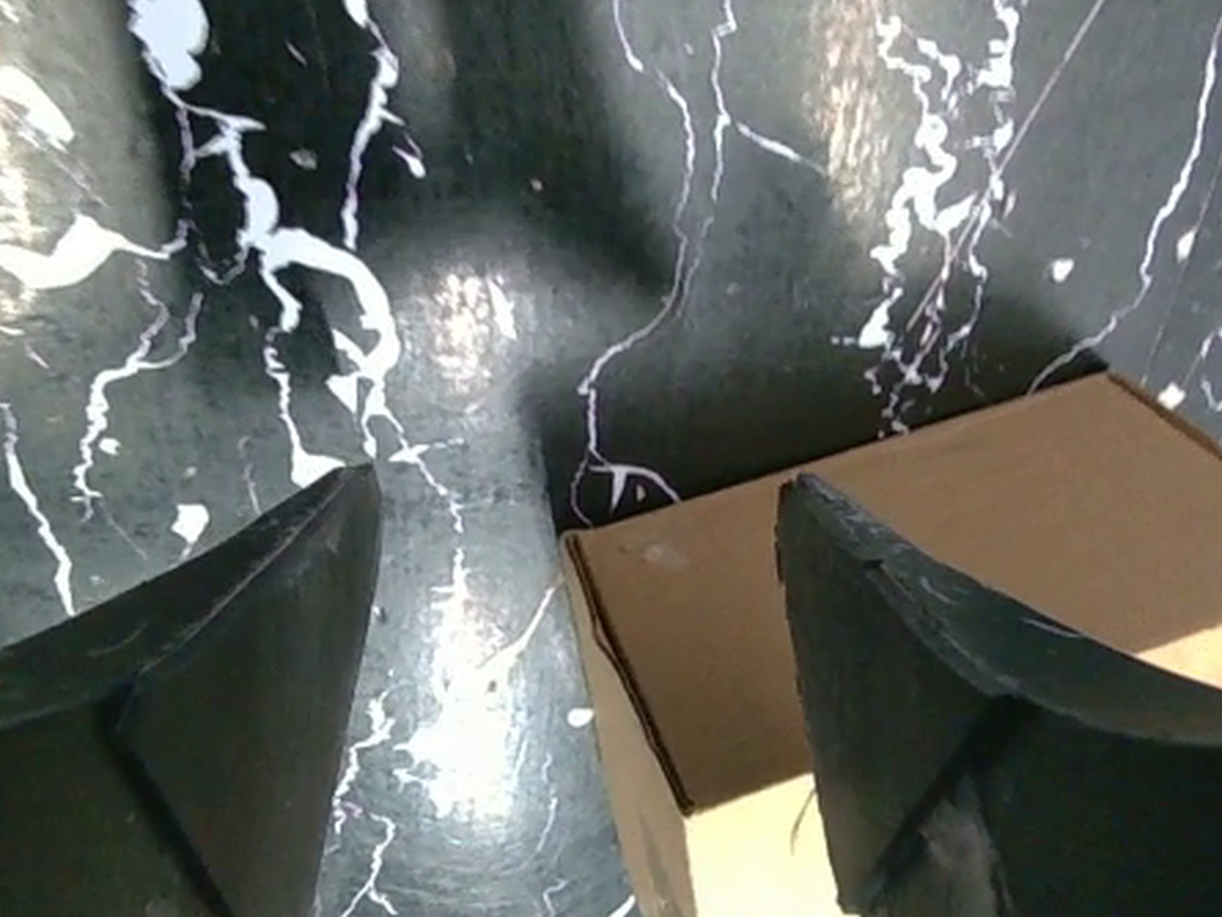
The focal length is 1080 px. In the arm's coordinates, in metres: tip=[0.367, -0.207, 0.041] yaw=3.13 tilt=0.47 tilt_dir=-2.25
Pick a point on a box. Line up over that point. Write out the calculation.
Box: at (1075, 498)
Going straight down, the gripper lands at: (524, 387)
Offset right in the image ≈ 0.087 m
Offset up in the image ≈ -0.018 m
Image right, in the arm's axes = (cos(yaw), sin(yaw)) = (cos(3.13), sin(3.13)) = (-1.000, 0.012)
Image up, in the arm's axes = (-sin(yaw), cos(yaw)) = (-0.012, -1.000)
Move = offset right × image right + offset up × image up = 0.087 × (-1.000, 0.012) + (-0.018) × (-0.012, -1.000) = (-0.087, 0.019) m
New position = tip + move = (0.367, -0.207) + (-0.087, 0.019) = (0.280, -0.188) m
Length of the move = √((-0.087)² + 0.019²) = 0.089 m
Lined up before moving (within 0.02 m)? 0.089 ≥ 0.02, so no
